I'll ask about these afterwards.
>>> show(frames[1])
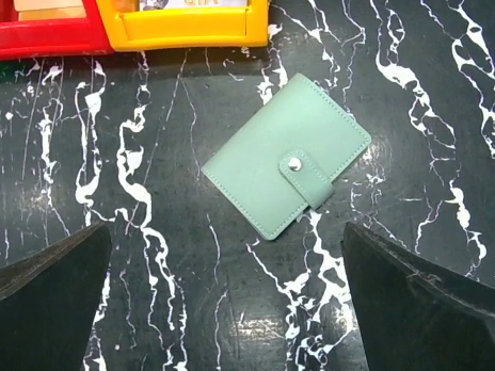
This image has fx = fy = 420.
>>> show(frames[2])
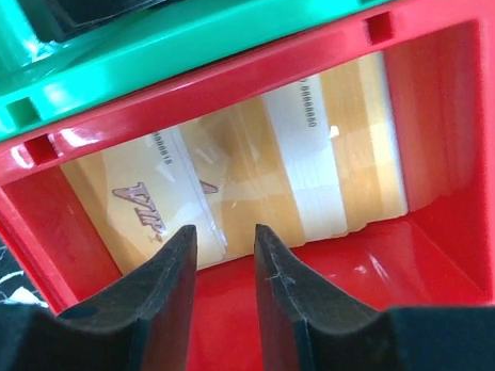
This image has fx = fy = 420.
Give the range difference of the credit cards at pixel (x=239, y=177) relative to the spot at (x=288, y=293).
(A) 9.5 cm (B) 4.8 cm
(A)
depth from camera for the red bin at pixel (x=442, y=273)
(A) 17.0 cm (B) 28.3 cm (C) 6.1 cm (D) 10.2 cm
(A)
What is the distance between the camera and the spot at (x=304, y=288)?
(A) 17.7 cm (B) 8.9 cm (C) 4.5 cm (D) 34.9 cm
(B)
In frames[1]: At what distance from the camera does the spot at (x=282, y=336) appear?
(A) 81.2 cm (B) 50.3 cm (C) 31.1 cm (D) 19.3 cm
(C)
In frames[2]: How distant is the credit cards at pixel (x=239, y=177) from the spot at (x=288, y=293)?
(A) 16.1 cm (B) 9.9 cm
(B)
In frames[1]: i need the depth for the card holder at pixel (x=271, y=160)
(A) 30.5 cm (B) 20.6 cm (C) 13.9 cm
(A)
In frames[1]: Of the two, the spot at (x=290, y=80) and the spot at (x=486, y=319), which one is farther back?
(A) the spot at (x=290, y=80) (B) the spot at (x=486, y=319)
(A)
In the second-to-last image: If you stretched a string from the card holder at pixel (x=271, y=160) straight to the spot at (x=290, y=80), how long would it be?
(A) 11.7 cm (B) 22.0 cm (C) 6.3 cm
(C)
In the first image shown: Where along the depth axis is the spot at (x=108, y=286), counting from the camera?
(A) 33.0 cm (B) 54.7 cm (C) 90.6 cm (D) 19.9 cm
(A)
